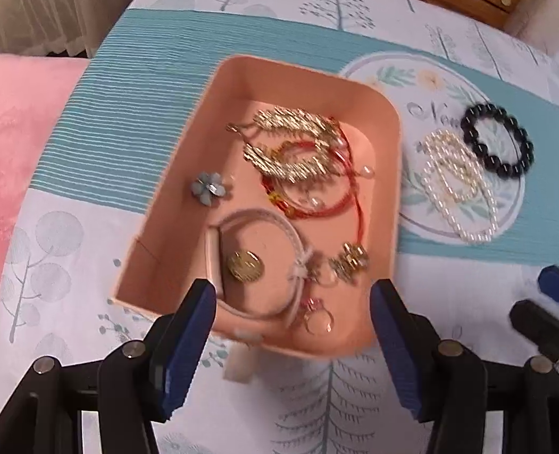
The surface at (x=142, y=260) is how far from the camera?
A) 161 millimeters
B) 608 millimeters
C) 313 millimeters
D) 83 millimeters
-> A
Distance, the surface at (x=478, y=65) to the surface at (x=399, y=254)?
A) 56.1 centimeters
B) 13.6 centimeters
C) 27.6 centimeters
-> C
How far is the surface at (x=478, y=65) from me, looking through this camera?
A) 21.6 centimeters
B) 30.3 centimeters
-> B
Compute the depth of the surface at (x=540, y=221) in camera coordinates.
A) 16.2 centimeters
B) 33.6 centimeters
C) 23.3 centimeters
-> C
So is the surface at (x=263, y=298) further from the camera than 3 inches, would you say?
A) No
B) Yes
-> B
